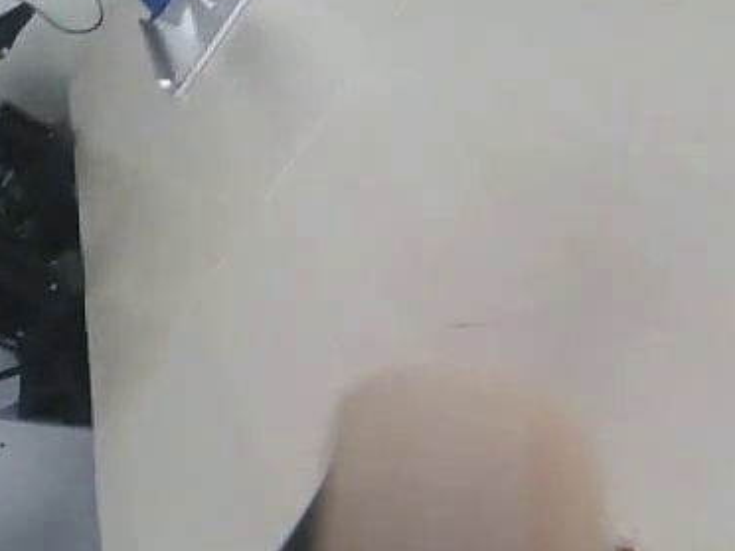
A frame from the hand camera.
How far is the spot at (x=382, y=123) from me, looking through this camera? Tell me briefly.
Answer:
Maybe 0.745 metres.
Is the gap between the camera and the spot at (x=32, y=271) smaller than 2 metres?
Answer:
Yes
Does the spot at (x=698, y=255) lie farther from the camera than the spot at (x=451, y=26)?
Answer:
No
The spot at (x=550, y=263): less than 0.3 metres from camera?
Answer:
No
